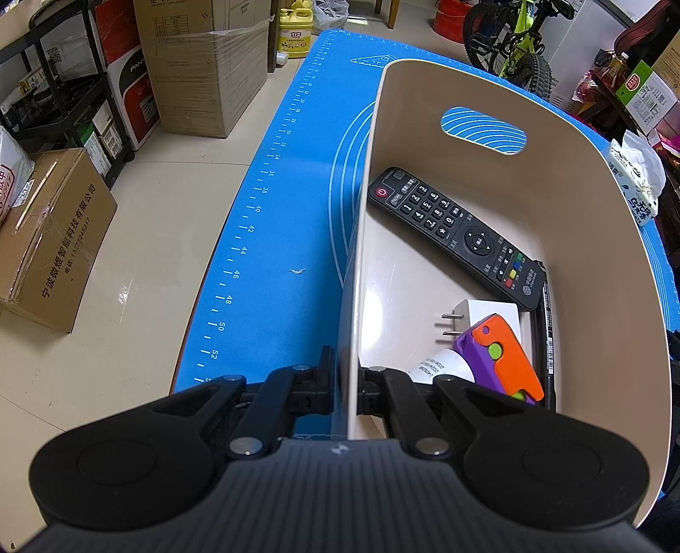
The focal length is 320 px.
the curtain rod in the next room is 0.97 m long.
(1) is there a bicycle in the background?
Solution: yes, there's a bike near the top right.
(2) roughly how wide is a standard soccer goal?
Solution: a standard soccer goal is about 7.32 metres wide.
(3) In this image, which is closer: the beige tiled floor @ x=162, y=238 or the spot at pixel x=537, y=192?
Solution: the spot at pixel x=537, y=192
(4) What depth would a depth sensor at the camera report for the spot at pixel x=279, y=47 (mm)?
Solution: 1079 millimetres
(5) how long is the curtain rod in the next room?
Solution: 0.97 m
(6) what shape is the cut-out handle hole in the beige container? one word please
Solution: oval
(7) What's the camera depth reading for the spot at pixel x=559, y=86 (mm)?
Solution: 1027 millimetres
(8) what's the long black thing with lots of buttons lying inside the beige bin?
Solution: a remote control
